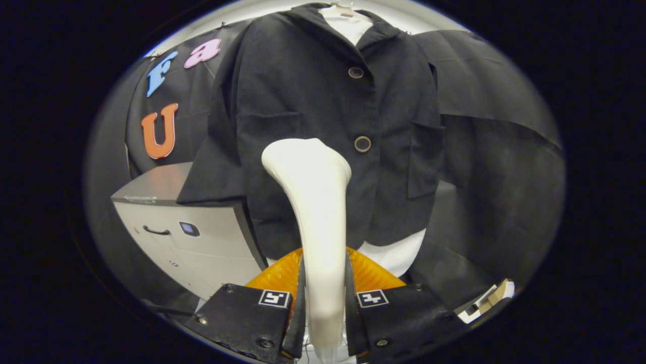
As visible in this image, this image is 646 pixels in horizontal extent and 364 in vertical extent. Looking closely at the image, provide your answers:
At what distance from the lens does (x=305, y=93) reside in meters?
0.196

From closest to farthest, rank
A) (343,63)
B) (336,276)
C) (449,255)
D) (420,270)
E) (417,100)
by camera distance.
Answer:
(336,276) → (343,63) → (417,100) → (449,255) → (420,270)

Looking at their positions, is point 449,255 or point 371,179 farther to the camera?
point 449,255

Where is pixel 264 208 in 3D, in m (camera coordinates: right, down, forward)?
(-0.095, 0.043, 0.232)

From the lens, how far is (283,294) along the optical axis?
0.210 ft

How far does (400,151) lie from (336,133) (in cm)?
12.0

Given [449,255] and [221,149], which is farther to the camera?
[449,255]

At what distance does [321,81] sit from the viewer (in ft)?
0.636

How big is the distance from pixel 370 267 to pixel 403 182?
0.728ft

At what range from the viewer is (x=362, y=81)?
19.6 cm

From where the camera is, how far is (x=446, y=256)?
2.088 feet

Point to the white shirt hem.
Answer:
(398, 253)

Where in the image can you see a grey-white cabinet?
(192, 227)

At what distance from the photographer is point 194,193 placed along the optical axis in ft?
0.717

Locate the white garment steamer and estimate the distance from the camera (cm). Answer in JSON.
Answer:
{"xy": [315, 202], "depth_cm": 12.4}

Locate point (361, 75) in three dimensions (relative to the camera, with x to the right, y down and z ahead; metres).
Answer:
(0.051, -0.190, 0.192)

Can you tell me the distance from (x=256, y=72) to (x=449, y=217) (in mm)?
980

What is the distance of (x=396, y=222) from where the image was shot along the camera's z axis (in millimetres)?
295

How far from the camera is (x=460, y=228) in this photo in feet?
1.910

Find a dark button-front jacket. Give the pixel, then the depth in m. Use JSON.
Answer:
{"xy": [303, 101], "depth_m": 0.198}

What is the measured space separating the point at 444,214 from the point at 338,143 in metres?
0.810
